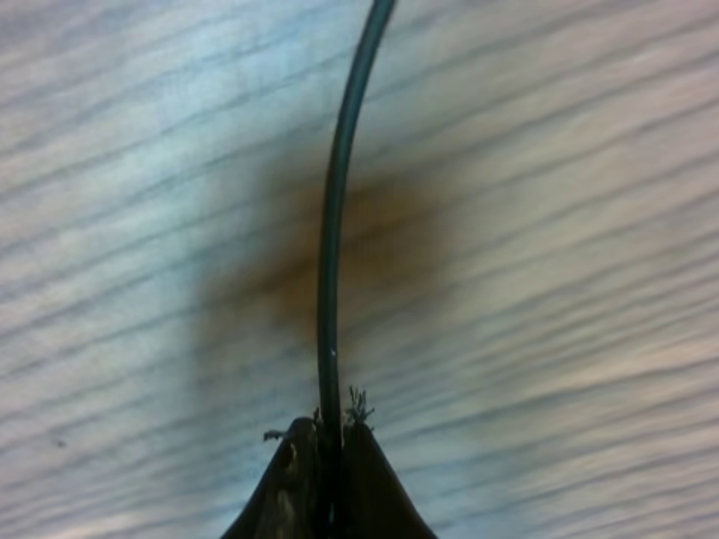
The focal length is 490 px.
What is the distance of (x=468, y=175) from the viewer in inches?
4.55

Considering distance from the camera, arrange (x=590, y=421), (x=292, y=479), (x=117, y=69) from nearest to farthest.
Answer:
1. (x=292, y=479)
2. (x=117, y=69)
3. (x=590, y=421)

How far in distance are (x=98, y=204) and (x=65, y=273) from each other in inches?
0.73

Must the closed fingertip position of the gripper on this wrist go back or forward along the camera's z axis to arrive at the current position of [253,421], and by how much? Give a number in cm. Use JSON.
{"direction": "forward", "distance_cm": 2.8}

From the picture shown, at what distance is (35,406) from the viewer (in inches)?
4.63

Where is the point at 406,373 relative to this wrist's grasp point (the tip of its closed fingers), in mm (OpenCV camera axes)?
(16, -8, 29)

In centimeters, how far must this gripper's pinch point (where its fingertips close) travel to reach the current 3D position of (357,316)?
3.4

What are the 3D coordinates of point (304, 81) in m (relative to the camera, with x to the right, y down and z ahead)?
(-0.012, -0.042, 0.109)

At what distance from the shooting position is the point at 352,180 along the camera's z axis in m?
0.114

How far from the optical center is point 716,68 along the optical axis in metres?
0.116

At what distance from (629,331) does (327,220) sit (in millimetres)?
83

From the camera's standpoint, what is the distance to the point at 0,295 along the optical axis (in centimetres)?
11.2

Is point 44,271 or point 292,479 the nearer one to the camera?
point 292,479

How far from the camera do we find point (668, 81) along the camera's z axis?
0.115 m

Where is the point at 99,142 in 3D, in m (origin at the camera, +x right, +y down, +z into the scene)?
(-0.059, -0.029, 0.107)

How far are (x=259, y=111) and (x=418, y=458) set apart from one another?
0.315 feet

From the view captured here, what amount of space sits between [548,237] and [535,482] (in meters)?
0.067

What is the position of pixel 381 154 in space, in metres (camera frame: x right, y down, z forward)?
(0.005, -0.027, 0.113)

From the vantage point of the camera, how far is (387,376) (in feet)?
0.405

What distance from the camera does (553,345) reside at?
126 mm

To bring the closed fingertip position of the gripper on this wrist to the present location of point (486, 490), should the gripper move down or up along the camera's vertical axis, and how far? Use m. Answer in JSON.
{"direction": "down", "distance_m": 0.025}

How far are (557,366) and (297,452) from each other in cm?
8.0

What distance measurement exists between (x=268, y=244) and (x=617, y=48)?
93mm

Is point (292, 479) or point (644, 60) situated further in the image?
point (644, 60)

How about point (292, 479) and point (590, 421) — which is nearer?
point (292, 479)

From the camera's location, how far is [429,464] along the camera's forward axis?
0.129 m

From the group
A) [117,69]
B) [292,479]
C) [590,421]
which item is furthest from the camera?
[590,421]
